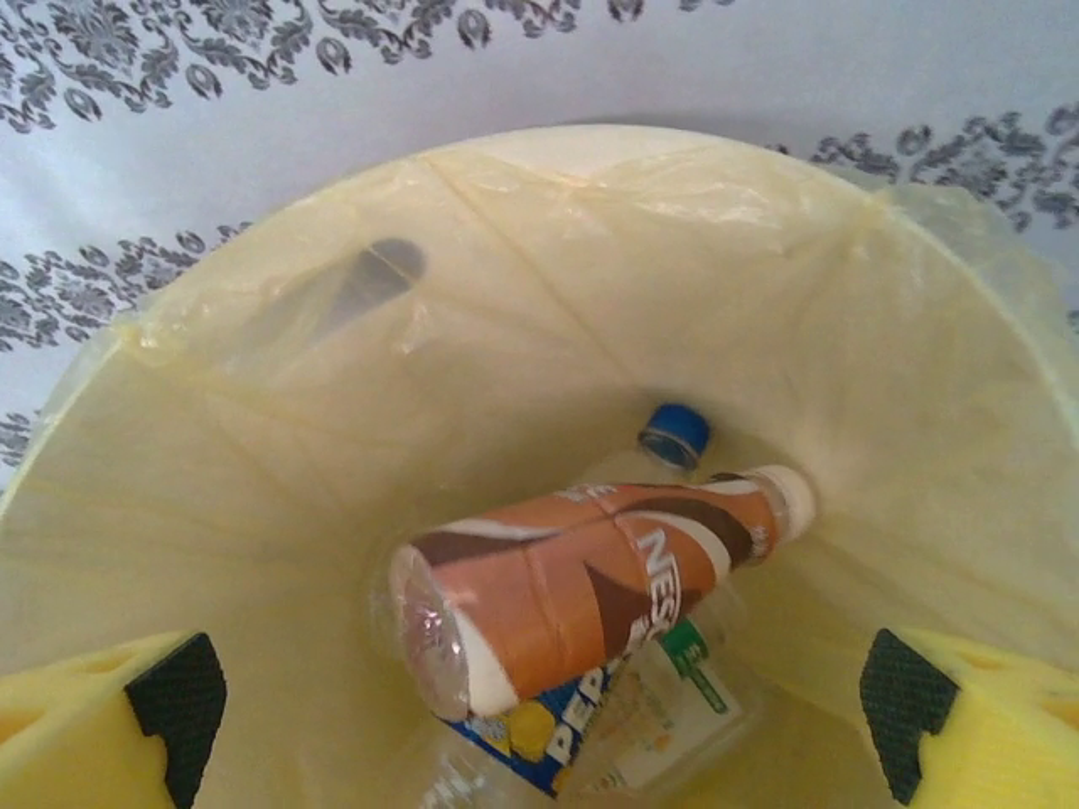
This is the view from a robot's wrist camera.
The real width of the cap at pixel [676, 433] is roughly 2.8 centimeters.
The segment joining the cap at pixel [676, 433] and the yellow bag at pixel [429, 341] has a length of 12.0 centimeters.
